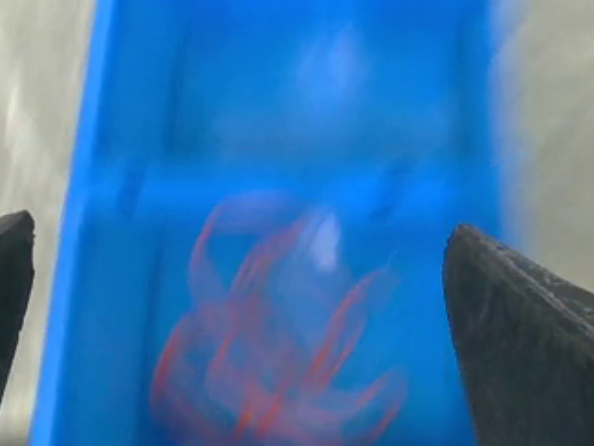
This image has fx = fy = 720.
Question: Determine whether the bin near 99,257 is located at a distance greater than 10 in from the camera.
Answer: Yep

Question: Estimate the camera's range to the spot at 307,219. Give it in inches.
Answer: 18.1 in

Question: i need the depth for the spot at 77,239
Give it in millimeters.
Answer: 361 mm

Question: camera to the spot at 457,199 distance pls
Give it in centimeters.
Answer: 34.4 cm

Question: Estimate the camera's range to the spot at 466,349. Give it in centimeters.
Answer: 13.6 cm

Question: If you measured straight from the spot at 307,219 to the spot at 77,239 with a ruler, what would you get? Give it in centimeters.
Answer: 15.4 cm

